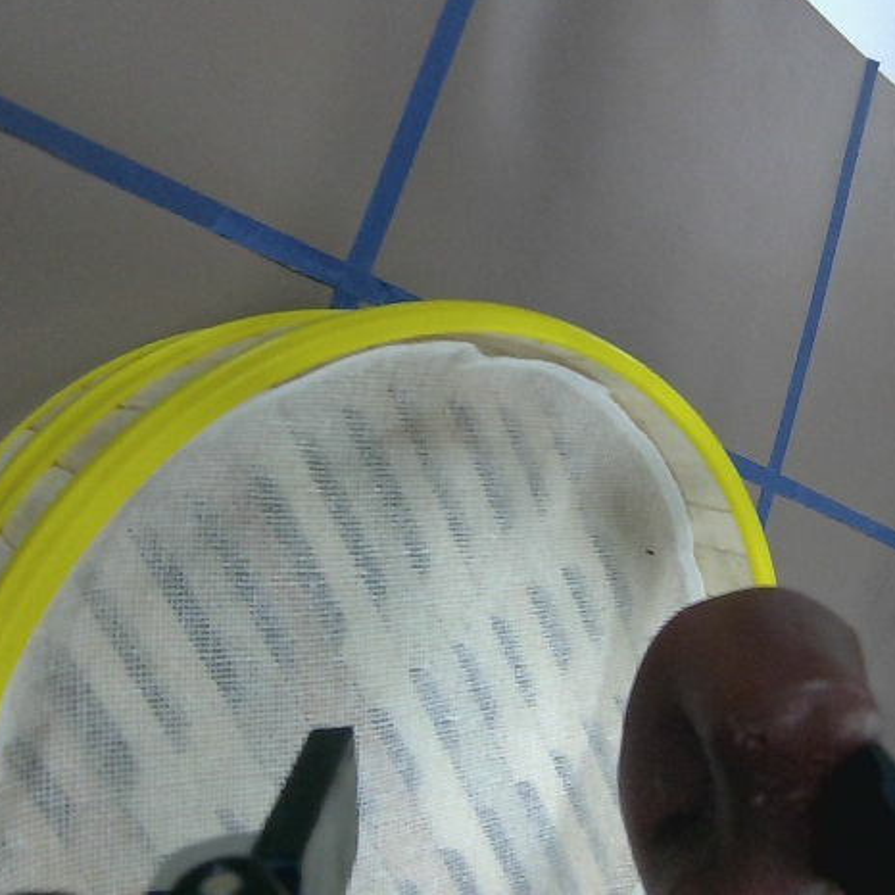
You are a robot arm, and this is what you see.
Right now, the reddish-brown bun is thirty-two millimetres from the gripper tips.
